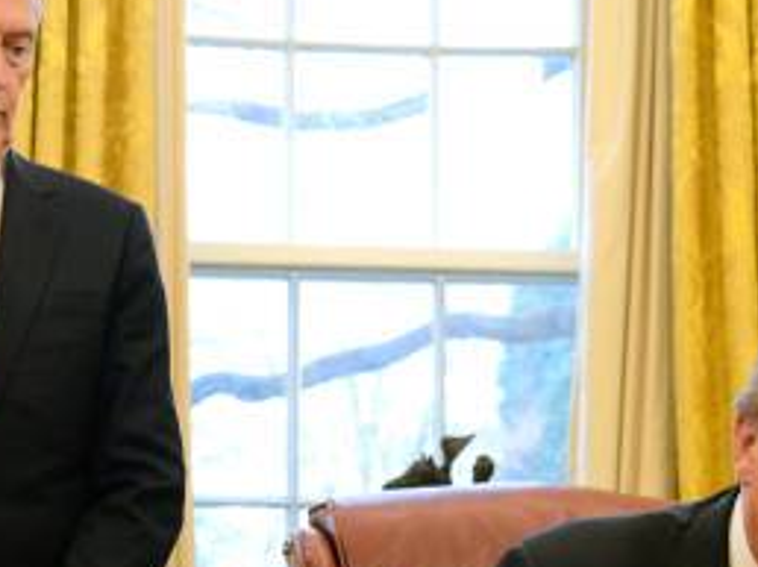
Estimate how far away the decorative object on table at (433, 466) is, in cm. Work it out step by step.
Endpoints: (385, 483), (495, 475)
True span: about 19.0 cm
Span in pixels = sqrt((495 - 385)^2 + (483 - 475)^2) = 110 px
Focal length: about 2010 px
Distance from the camera = focal length * true span / span in pixels = 2010 * 19.0 / 110 = 347.2 cm
